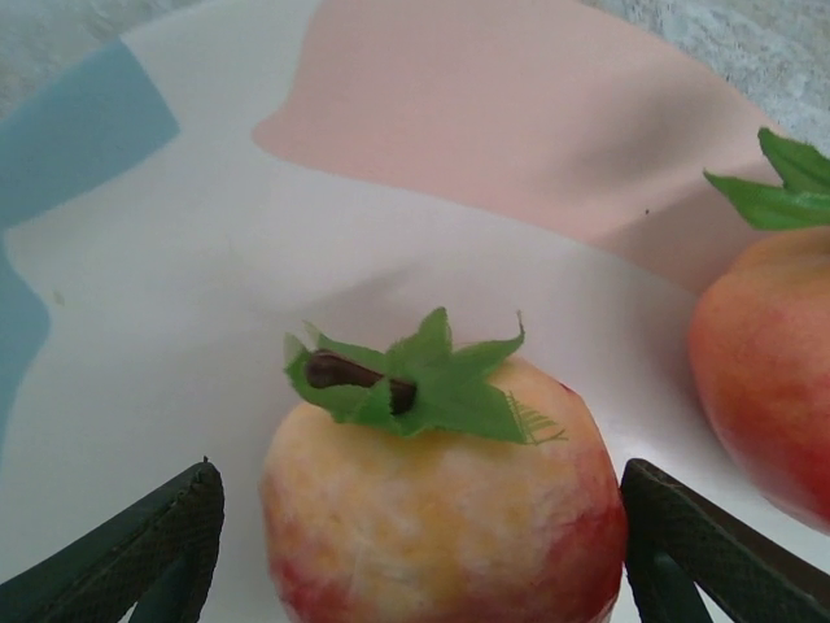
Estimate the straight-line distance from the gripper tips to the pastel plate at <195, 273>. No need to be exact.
7 cm

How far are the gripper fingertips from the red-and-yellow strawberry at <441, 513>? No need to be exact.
2 cm

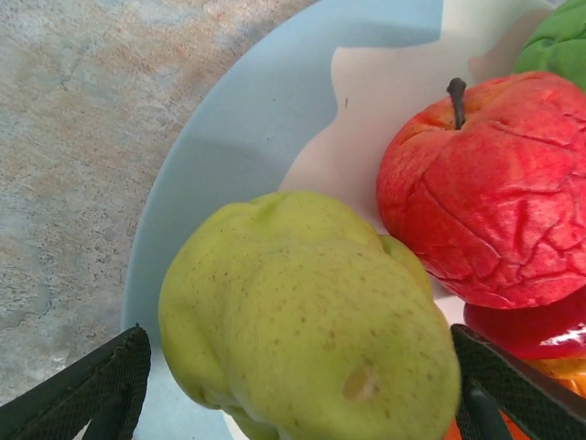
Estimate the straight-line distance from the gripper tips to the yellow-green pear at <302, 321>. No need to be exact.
4 cm

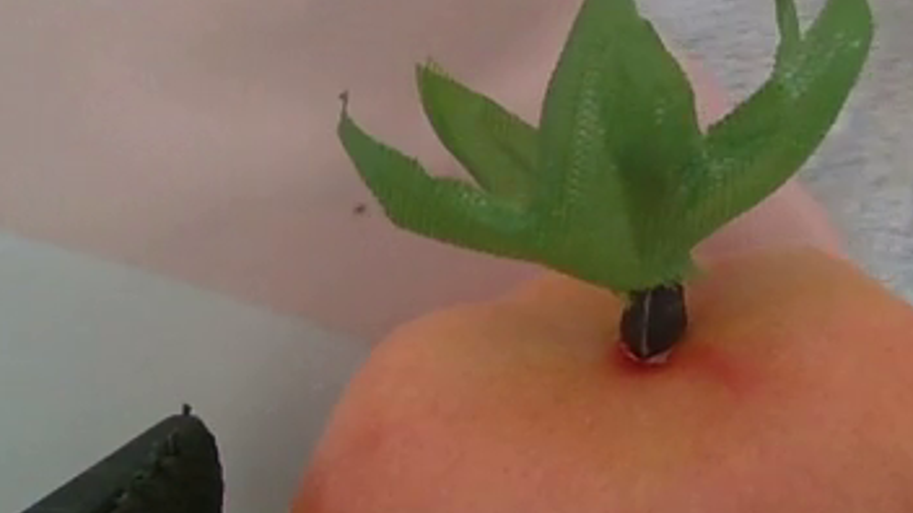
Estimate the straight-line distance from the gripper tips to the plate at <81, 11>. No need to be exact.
7 cm

